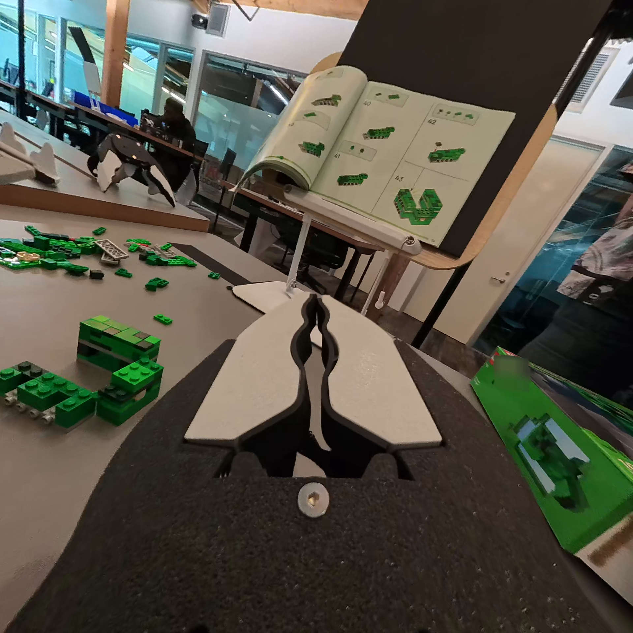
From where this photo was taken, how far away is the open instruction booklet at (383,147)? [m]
0.4 m
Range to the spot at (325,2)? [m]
3.4 m
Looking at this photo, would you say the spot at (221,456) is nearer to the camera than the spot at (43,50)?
Yep
